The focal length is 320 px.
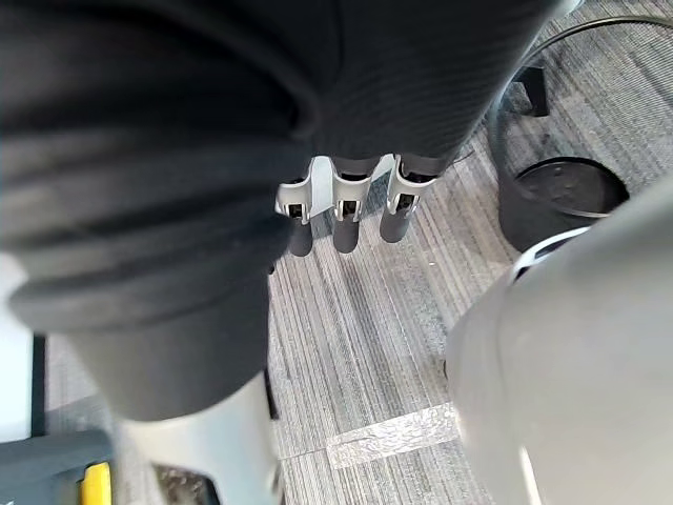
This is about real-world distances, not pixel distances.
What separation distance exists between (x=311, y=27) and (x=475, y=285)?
567 millimetres

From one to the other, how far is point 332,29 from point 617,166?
640 mm

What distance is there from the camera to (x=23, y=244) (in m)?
0.046

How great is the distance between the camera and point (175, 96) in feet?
0.138

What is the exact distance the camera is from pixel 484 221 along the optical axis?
0.559 meters

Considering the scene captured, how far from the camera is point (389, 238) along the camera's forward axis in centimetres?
16.5

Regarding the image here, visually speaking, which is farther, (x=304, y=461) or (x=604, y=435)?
(x=304, y=461)

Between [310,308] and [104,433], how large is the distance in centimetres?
65.8

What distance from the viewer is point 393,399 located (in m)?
0.575

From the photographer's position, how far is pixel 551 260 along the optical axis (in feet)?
0.489

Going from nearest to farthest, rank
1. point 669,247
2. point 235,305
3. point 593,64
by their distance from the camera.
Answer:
1. point 235,305
2. point 669,247
3. point 593,64

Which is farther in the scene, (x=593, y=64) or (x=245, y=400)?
(x=593, y=64)

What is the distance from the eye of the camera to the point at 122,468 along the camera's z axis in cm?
80.4

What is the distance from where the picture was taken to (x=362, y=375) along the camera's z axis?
0.608 meters

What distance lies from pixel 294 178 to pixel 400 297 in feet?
1.840

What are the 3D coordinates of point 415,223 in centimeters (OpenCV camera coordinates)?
(17.3, -8.0, 61.2)

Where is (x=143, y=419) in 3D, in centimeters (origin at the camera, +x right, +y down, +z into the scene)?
(-3.6, 3.0, 6.3)

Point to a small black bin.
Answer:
(562, 200)
